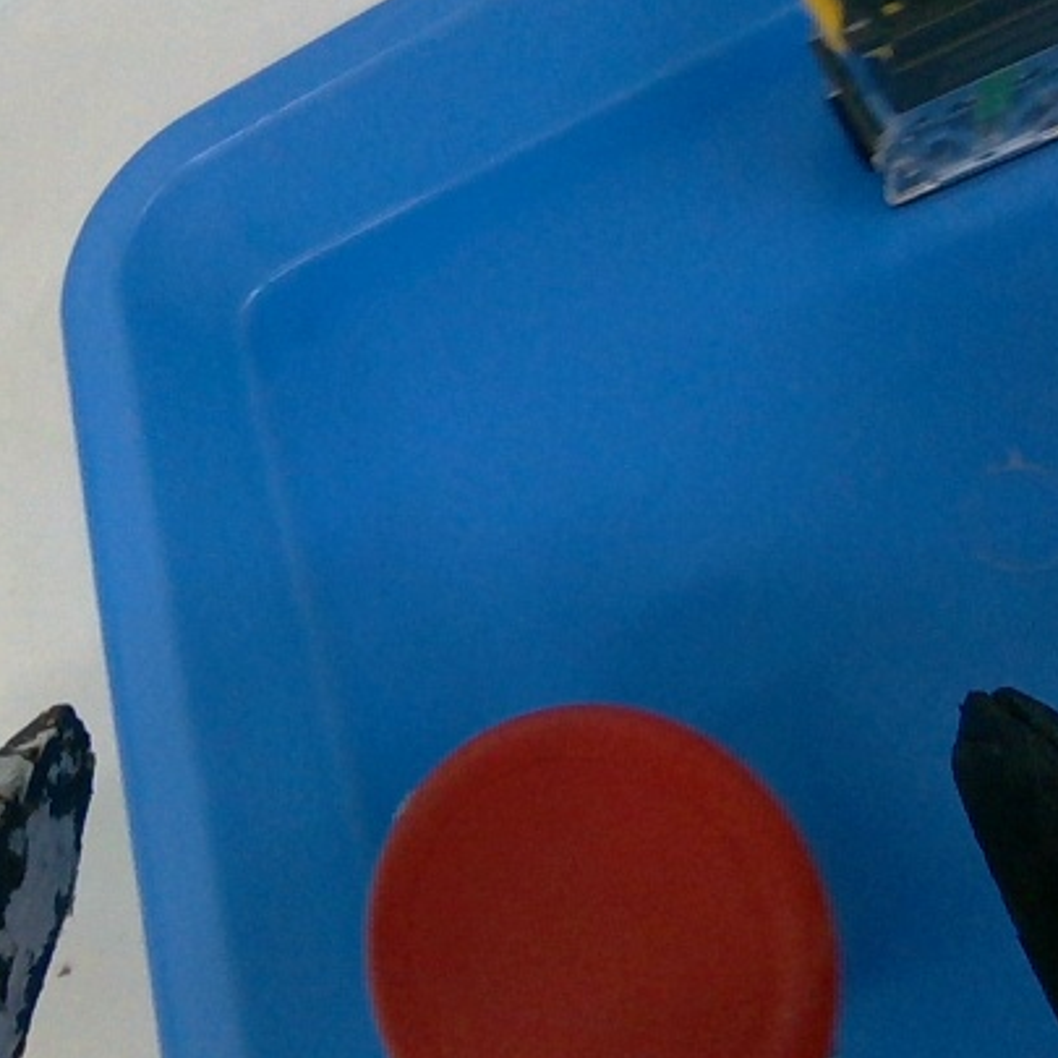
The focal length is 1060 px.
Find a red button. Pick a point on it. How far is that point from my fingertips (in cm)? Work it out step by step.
Where the fingertips would meet: pixel (521, 740), depth ≈ 10.0 cm
Red button: pixel (607, 905), depth ≈ 7.9 cm
Forward = object depth - fingertip depth = 7.9 - 10.0 = -2.1 cm
Right of the fingertips ≈ 0.5 cm
Down from the fingertips ≈ 0.8 cm
Straight-line distance = sqrt(forward^2 + right^2 + down^2) = sqrt((-2.1)^2 + 0.5^2 + 0.8^2) = 2.3 cm
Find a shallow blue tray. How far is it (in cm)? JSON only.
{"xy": [113, 502], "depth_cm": 17.1}
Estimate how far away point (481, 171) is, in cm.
20.7
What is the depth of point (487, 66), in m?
0.20
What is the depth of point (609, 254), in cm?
18.9
